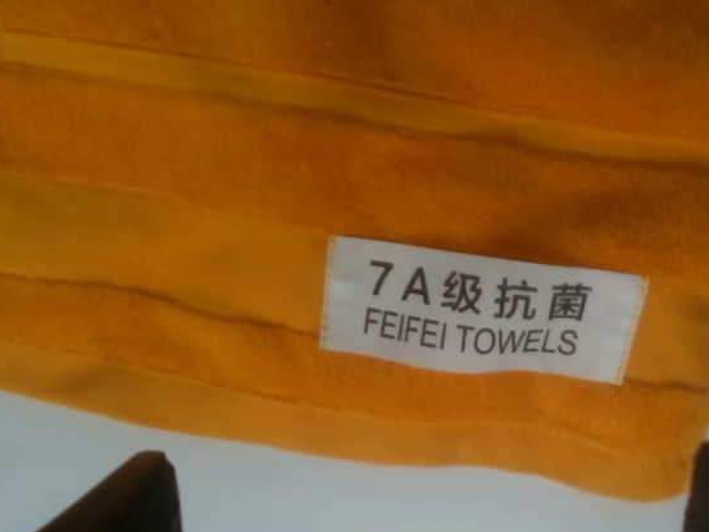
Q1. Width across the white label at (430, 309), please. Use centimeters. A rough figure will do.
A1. Roughly 3 centimeters

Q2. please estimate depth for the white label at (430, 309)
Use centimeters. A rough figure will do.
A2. Roughly 20 centimeters

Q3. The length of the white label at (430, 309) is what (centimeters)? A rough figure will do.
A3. Roughly 8 centimeters

